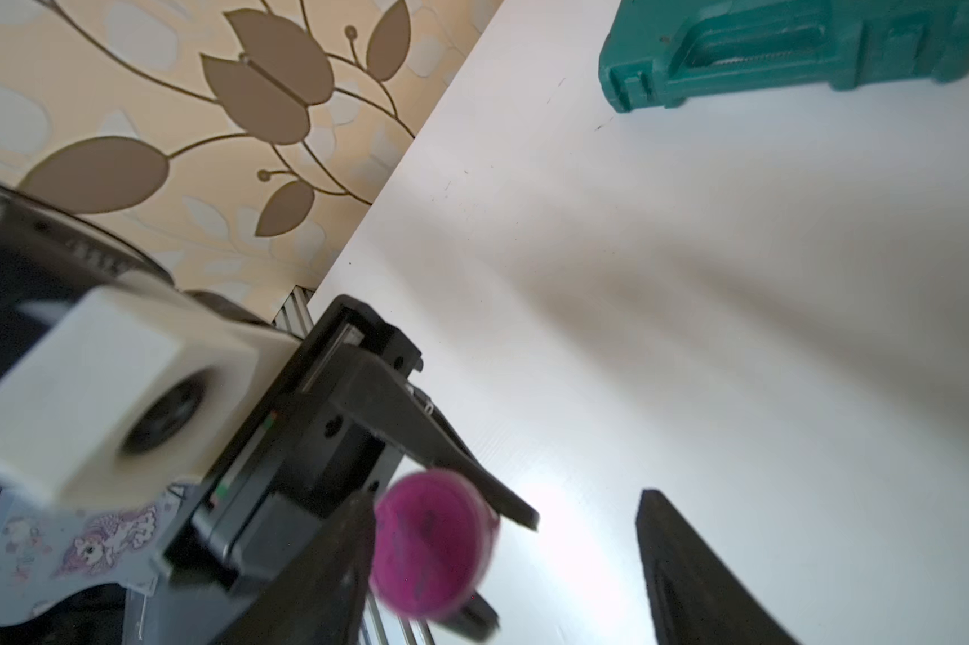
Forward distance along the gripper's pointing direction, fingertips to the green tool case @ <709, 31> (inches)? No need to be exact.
11 inches

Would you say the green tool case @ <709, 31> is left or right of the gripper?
right

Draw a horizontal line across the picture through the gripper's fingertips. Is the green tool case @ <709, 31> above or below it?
above

